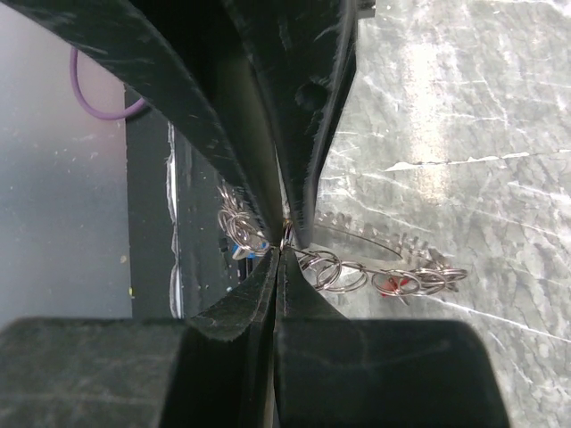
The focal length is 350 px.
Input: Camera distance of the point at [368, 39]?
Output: 0.32 m
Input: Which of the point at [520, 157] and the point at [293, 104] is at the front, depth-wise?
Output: The point at [293, 104]
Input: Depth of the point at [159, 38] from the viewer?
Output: 0.07 m
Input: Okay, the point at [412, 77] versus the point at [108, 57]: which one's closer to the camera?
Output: The point at [108, 57]
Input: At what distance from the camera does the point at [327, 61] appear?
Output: 0.07 m
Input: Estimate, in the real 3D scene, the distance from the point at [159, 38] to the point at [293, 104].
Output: 0.03 m
